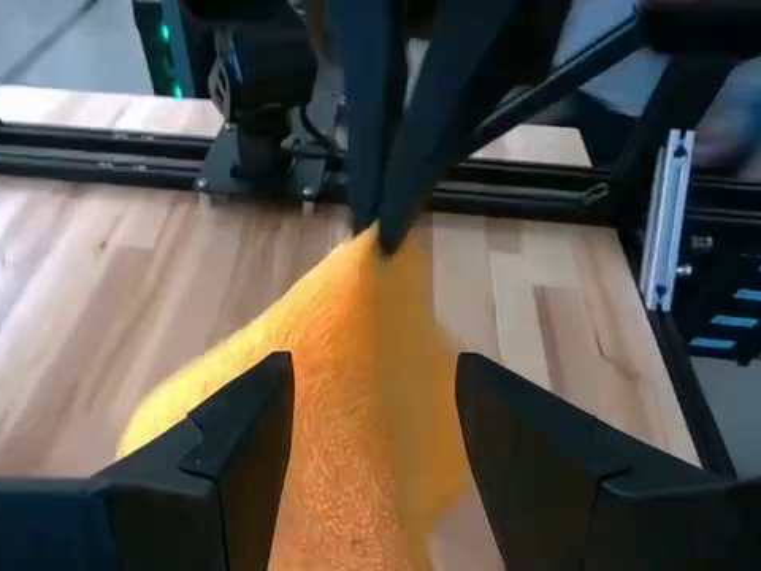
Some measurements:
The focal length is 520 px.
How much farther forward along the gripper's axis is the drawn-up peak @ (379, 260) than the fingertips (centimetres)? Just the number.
3.0
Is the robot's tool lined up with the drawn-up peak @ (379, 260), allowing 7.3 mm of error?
nope
